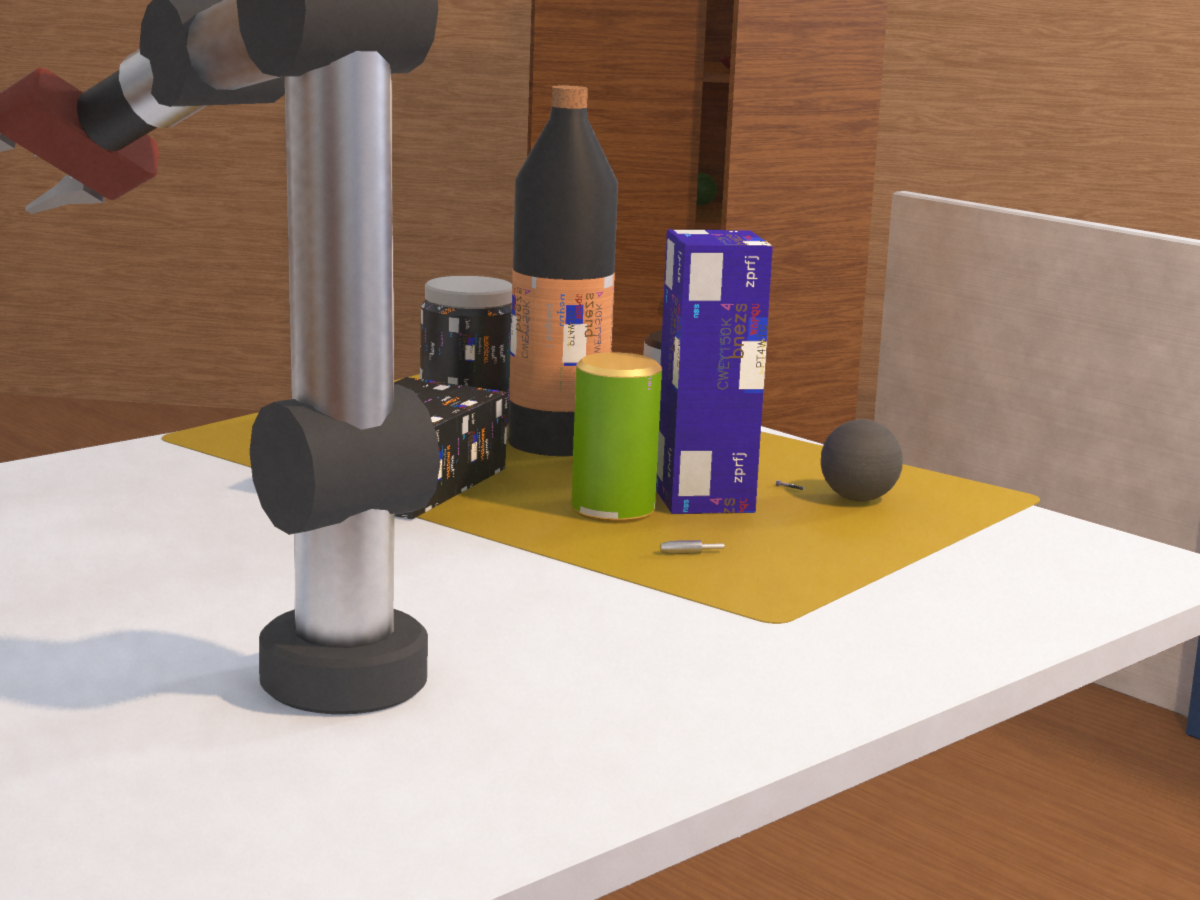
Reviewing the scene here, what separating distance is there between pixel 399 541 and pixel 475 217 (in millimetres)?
3114

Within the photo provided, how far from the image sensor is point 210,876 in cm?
94.3

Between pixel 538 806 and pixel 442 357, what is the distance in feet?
2.426

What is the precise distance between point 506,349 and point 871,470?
0.365 m

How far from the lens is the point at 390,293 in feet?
3.633

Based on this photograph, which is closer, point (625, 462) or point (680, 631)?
point (680, 631)

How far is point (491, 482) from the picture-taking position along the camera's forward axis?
1.587m

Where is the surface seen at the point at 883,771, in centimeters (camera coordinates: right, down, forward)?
(16.9, 19.1, 114.7)

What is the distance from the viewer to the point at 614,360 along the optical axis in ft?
4.897

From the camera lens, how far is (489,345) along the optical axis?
170.5cm

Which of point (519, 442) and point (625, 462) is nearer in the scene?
point (625, 462)

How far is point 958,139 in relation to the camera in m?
4.327

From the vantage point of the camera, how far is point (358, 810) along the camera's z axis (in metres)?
1.016

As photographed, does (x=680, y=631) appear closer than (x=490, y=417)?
Yes

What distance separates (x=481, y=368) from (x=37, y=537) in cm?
44.6

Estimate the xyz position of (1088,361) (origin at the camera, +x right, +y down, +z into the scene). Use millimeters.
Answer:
(788, -143, 3112)

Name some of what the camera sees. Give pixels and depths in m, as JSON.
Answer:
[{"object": "can", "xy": [616, 437], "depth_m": 1.474}, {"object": "plug", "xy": [687, 547], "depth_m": 1.427}]

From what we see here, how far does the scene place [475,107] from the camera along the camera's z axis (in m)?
4.420
